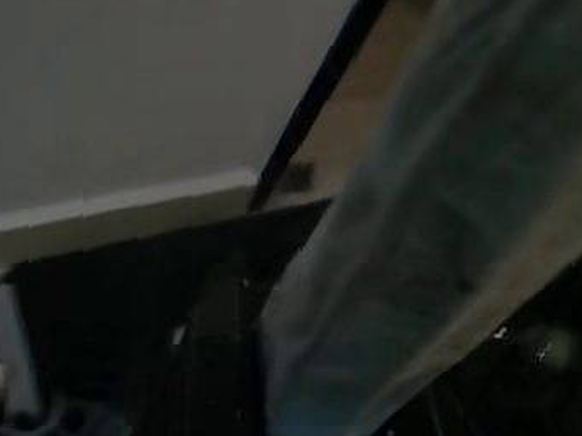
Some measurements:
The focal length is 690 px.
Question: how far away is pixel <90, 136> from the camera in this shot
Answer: Its depth is about 419 mm.

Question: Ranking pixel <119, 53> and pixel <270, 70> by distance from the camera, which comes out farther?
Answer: It's pixel <270, 70>.

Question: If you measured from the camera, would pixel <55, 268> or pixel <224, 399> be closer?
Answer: Pixel <224, 399>.

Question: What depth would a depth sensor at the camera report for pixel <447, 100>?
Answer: It's about 62 mm away.

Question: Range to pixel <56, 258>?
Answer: Roughly 498 mm.

